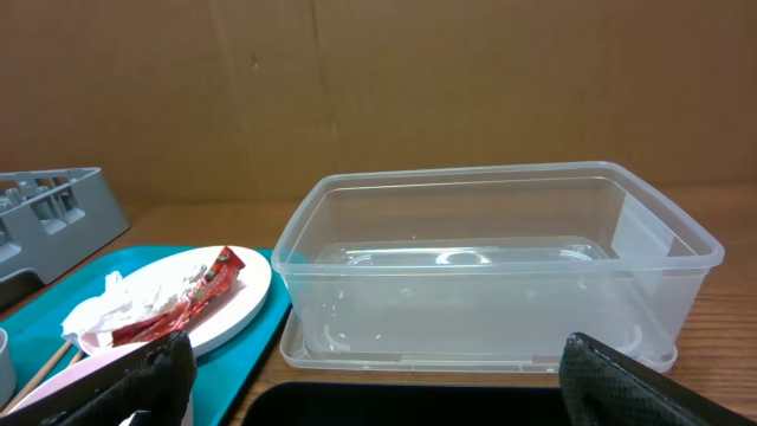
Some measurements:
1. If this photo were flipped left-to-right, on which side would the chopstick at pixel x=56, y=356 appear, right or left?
right
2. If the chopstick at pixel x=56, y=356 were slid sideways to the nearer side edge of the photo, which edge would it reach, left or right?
left
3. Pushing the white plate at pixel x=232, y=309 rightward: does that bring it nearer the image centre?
yes
